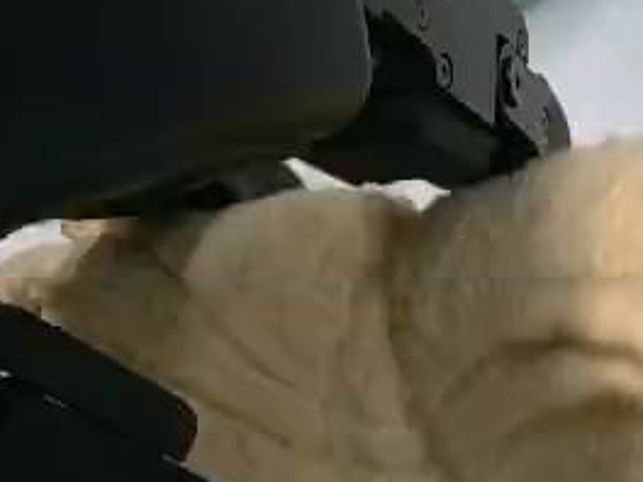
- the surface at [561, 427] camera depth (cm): 12.7
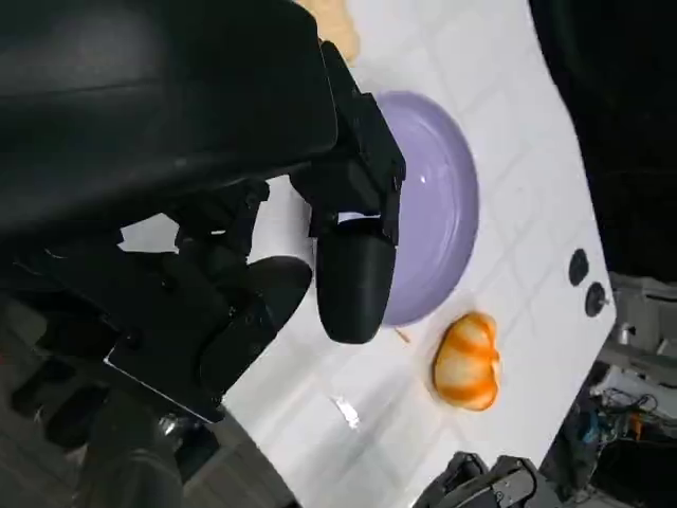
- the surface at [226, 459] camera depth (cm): 103.9
